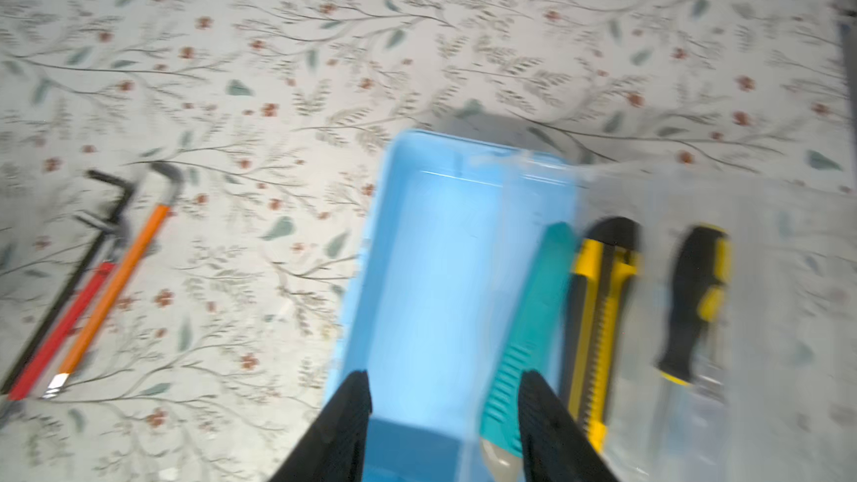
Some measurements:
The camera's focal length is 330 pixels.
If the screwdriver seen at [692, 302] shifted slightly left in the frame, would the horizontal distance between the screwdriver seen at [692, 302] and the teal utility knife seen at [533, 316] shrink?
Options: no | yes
yes
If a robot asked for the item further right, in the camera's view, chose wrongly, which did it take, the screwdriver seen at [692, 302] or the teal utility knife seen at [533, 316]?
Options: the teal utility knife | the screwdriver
the teal utility knife
